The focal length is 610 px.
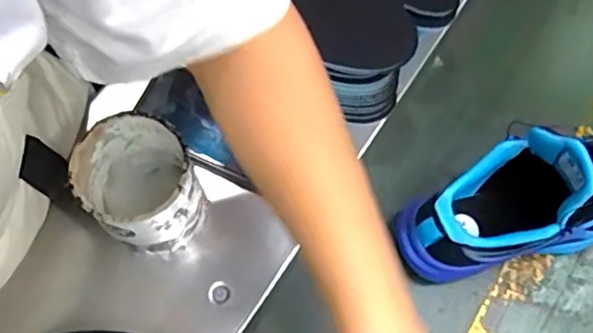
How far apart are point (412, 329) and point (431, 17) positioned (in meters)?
0.30

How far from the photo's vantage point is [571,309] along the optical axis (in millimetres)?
538

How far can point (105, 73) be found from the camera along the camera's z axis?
0.34m

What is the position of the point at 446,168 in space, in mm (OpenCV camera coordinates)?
(143, 2, 582)

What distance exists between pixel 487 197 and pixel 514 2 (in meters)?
0.23

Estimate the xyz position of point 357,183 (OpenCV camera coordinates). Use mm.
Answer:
(31, 9, 308)

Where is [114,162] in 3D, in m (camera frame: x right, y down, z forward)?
(-0.143, -0.003, 0.474)

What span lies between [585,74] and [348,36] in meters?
0.29

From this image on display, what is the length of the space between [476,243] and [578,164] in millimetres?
92

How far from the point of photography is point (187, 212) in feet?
1.49

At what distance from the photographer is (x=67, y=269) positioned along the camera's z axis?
537 mm

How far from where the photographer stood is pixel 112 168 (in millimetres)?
479

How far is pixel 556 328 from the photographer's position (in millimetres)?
532

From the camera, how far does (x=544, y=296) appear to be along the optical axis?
0.54 m

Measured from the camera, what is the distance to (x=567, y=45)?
2.081ft

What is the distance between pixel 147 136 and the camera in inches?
18.36
